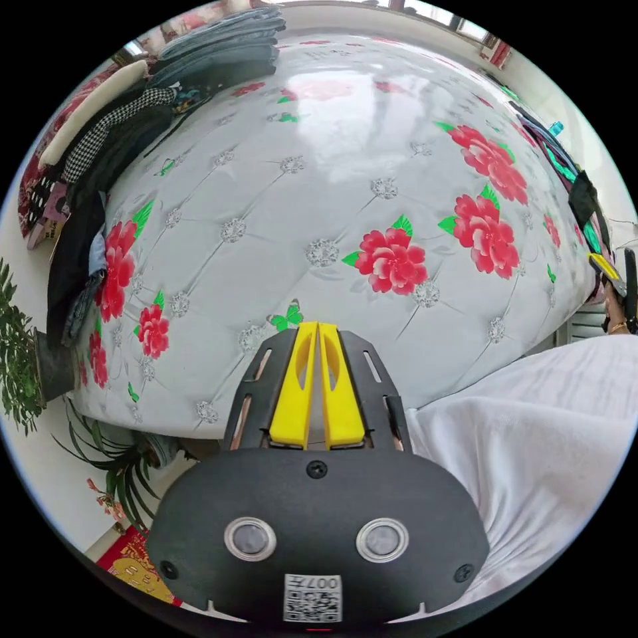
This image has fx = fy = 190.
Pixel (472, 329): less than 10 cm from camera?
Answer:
no
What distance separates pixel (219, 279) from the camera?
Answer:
Close to 20.1 cm.
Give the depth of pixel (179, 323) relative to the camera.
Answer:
The camera is 20.4 cm from pixel (179, 323).
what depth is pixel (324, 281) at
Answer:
Depth: 19.4 cm.
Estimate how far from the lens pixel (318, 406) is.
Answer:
Maybe 18.9 cm.
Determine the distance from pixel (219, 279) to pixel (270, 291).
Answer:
My estimate is 6.9 cm.
